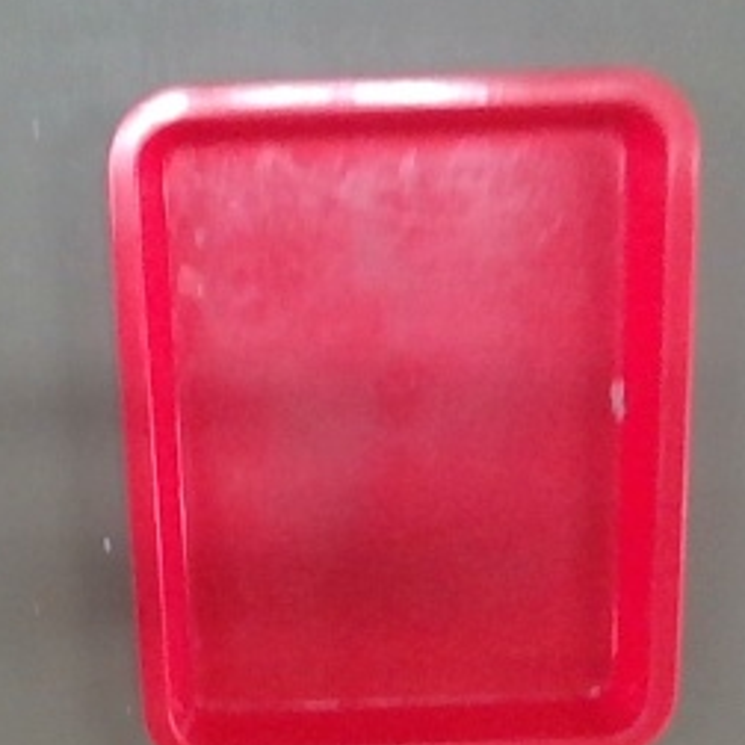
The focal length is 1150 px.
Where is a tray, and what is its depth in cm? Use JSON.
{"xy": [400, 418], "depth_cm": 56.2}
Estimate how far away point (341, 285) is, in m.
0.548
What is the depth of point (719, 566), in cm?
57.7
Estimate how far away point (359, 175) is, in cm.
53.7
